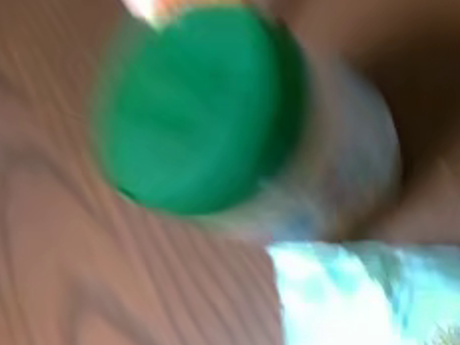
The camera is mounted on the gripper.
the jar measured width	59 millimetres
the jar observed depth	163 millimetres
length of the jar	100 millimetres
